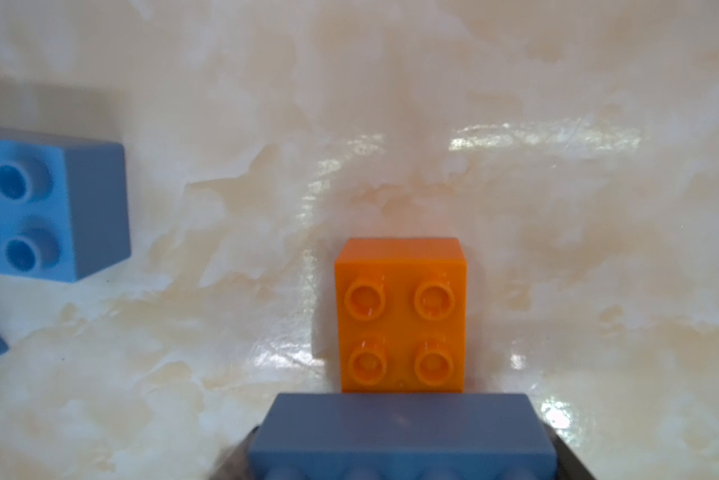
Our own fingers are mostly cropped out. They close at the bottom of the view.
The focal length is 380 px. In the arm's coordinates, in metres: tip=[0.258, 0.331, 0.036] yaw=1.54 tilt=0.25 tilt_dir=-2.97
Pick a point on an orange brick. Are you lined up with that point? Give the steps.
Orange brick: at (401, 317)
Where the gripper would land: (394, 456)
Error right in the picture ≈ 0.001 m
Error up in the picture ≈ 0.033 m
Picture right, in the arm's axes = (cos(yaw), sin(yaw)) = (cos(1.54), sin(1.54)) = (0.031, 1.000)
Picture up, in the arm's axes = (-sin(yaw), cos(yaw)) = (-1.000, 0.031)
Move = error right · picture right + error up · picture up = 0.001 · (0.031, 1.000) + 0.033 · (-1.000, 0.031) = (-0.033, 0.002) m
Target = tip + move = (0.258, 0.331) + (-0.033, 0.002) = (0.225, 0.333) m
Length of the move = √((-0.033)² + 0.002²) = 0.033 m
Lined up (within 0.02 m)? 0.033 ≥ 0.02, so no
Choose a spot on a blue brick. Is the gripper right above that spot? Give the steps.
Blue brick: at (403, 468)
Where the gripper would land: (394, 456)
Error right in the picture ≈ 0.003 m
Error up in the picture ≈ 0.011 m (measured in the arm's xy plane; from this camera angle, the point appears below the landing spot)
Picture right, in the arm's axes = (cos(yaw), sin(yaw)) = (cos(1.54), sin(1.54)) = (0.031, 1.000)
Picture up, in the arm's axes = (-sin(yaw), cos(yaw)) = (-1.000, 0.031)
Move = error right · picture right + error up · picture up = 0.003 · (0.031, 1.000) + 0.011 · (-1.000, 0.031) = (-0.011, 0.003) m
Target = tip + move = (0.258, 0.331) + (-0.011, 0.003) = (0.247, 0.334) m
Length of the move = √((-0.011)² + 0.003²) = 0.011 m
Lined up (within 0.02 m)? 0.011 < 0.02, so yes
